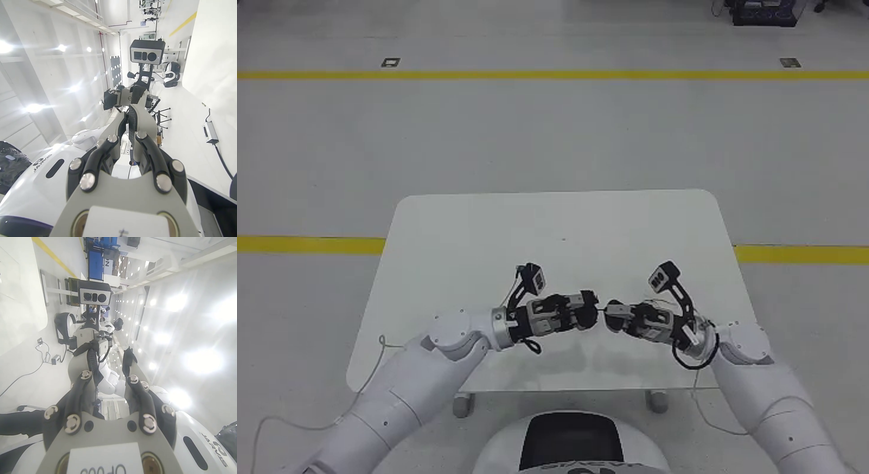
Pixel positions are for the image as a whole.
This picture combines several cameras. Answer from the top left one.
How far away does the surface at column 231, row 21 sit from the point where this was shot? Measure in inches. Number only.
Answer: 8.6
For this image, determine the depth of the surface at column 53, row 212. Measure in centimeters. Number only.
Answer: 31.7
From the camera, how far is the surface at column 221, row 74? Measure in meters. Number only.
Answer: 0.257
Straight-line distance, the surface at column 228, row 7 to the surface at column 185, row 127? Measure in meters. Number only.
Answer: 2.259
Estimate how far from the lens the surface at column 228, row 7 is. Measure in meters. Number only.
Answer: 0.223
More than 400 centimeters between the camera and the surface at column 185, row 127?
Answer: no
